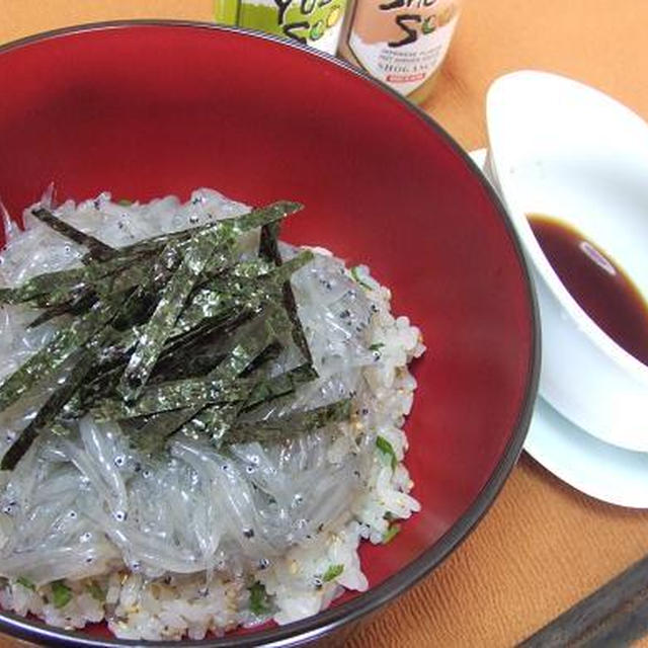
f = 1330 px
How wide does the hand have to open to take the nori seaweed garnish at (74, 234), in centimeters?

0.3 centimeters

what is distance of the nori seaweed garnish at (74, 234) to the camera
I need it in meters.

0.358 meters

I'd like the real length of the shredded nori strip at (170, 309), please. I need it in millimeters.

47 millimeters

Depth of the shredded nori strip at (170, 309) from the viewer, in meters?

0.326 meters

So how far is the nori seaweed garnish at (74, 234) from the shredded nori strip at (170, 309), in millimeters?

49 millimeters

